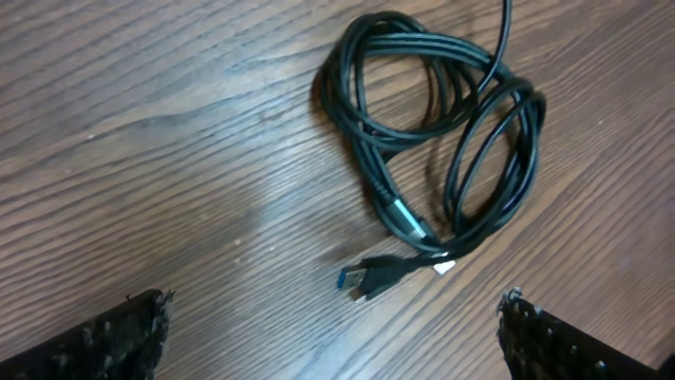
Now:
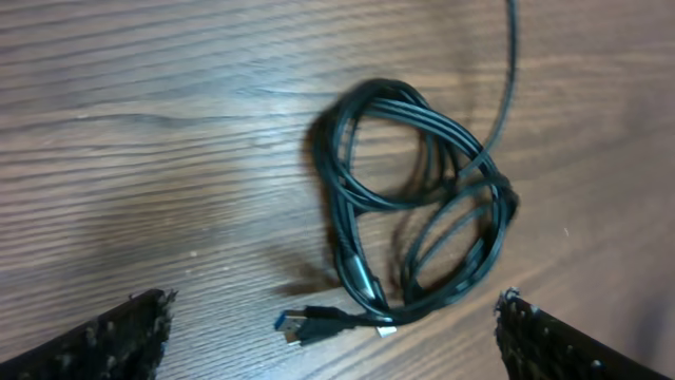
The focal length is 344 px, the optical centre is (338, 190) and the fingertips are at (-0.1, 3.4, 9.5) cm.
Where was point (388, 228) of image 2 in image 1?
[419, 166]
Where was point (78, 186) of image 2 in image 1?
[110, 205]
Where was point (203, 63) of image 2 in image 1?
[189, 51]
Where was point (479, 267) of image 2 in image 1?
[522, 180]
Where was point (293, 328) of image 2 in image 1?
[357, 284]
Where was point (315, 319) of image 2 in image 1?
[375, 268]
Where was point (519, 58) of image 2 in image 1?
out of view
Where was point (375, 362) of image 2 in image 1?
[443, 301]
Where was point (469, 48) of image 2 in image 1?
out of view
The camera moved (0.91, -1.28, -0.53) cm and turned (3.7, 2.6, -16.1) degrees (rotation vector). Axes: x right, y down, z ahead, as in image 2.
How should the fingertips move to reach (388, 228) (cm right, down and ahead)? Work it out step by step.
In image 1: (419, 166)
Lens distortion: small
With the camera's turn undone = (419, 166) rotated by (-3.7, -2.6, 16.1) degrees = (403, 209)
Parallax in y = 209 − 228 = -19 px
Pixels from centre = 209 − 190 = 19 px
Depth = (focal length × move down − pixels from centre × move ahead) ÷ parallax = (344 × (-1.28) − 19 × (-0.53)) ÷ (-19) = (-440.32 − (-10.07)) ÷ (-19) = -430.25 ÷ (-19) = 22.6 cm
Right of the camera = (x − centre x) × depth ÷ focal length = (388 − 338) × 22.6 ÷ 344 = 3.3 cm
Down from the camera = (y − centre y) × depth ÷ focal length = (228 − 190) × 22.6 ÷ 344 = 2.5 cm
From the fingertips = (right, down, depth) − fingertips = (3.3, 2.5, 22.6) − (-0.1, 3.4, 9.5) = (3.4, -0.9, 13.1) cm
Is that point where the fingertips would close? no
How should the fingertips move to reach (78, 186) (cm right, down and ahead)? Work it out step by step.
In image 1: (110, 205)
Lens distortion: small
With the camera's turn undone = (110, 205) rotated by (-3.7, -2.6, 16.1) degrees = (89, 160)
Parallax in y = 160 − 186 = -26 px
Pixels from centre = 160 − 190 = -30 px
Depth = (focal length × move down − pixels from centre × move ahead) ÷ parallax = (344 × (-1.28) − (-30) × (-0.53)) ÷ (-26) = (-440.32 − 15.9) ÷ (-26) = -456.22 ÷ (-26) = 17.5 cm
Right of the camera ≈ -13.4 cm
Down from the camera ≈ -0.2 cm
From the fingertips = (right, down, depth) − fingertips = (-13.4, -0.2, 17.5) − (-0.1, 3.4, 9.5) = (-13.3, -3.6, 8.0) cm
Is that point where the fingertips would close? no
